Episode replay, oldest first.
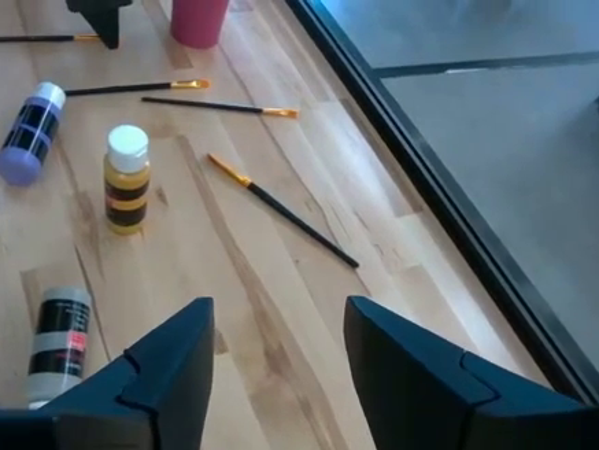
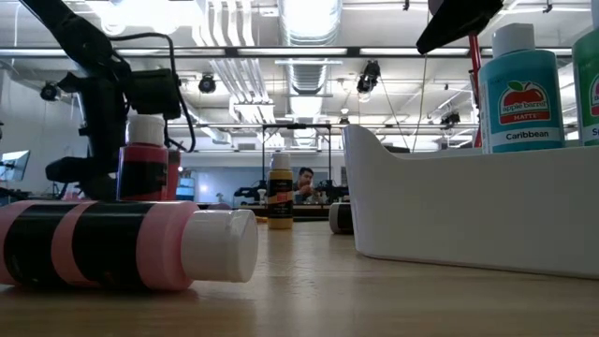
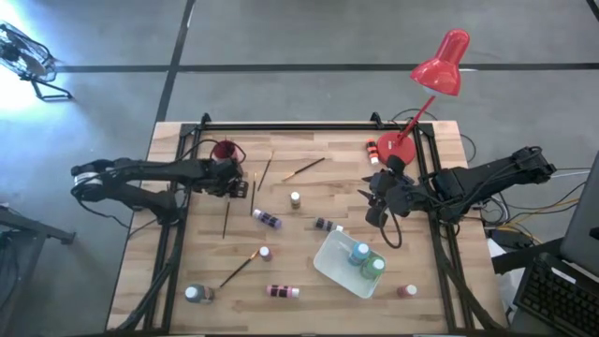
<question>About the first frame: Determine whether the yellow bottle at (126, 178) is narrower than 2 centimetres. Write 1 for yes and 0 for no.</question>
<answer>0</answer>
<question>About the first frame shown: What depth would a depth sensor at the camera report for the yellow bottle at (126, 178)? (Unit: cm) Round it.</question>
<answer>32 centimetres</answer>
